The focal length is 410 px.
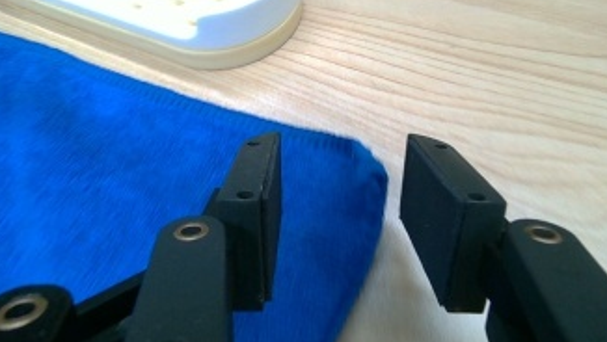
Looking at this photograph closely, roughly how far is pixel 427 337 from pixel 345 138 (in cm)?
6.4

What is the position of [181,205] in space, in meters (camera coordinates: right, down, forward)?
(-0.039, 0.011, 0.130)

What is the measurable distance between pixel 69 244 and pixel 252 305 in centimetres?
7.9

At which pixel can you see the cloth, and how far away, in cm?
(56, 162), 14.3 cm

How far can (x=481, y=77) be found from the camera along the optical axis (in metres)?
0.146

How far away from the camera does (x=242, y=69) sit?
6.22 inches

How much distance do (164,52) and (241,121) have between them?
0.048m

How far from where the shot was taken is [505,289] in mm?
66

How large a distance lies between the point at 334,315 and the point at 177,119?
0.284 ft

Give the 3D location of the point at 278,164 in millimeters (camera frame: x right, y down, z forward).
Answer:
(-6, -2, 96)

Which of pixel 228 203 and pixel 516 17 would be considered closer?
pixel 228 203

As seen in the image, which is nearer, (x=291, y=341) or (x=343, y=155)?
(x=291, y=341)

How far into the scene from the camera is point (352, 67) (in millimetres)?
153

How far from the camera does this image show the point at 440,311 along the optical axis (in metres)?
0.110

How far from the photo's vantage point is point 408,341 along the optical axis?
10.7cm

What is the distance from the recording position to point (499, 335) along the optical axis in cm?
6.8

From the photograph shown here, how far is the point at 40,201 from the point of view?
0.136 metres

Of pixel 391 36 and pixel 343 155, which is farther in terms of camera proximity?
pixel 391 36
